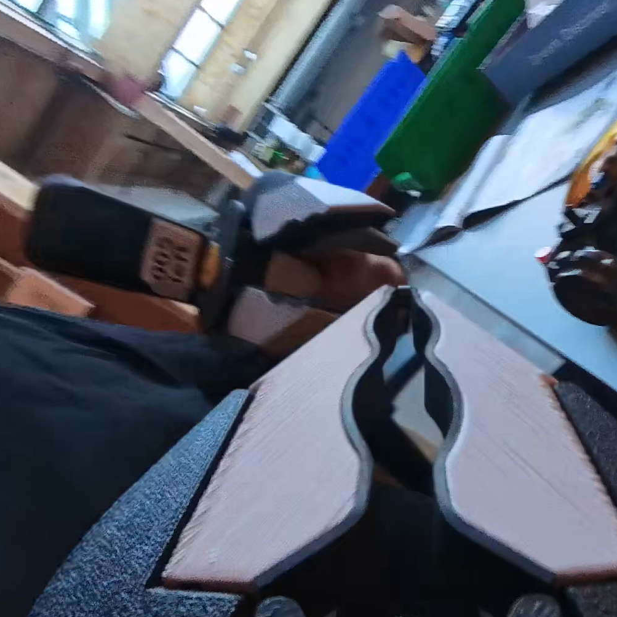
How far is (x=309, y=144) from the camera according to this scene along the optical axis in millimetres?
4644

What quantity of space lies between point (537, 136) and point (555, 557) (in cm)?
45.4

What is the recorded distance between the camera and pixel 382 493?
31.0cm

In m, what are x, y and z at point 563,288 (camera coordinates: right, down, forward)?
(0.108, -0.008, 0.189)

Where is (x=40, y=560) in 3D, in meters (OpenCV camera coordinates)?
(-0.111, 0.111, 0.238)

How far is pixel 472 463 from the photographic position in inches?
2.92

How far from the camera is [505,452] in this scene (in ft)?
0.25

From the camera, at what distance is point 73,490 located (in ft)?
0.88

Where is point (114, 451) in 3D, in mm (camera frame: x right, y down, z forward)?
(-99, 80, 293)

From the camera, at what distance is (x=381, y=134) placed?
1.01m

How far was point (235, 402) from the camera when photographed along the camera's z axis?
0.316ft

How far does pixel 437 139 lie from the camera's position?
0.67 metres

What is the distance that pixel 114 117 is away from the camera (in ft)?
17.11
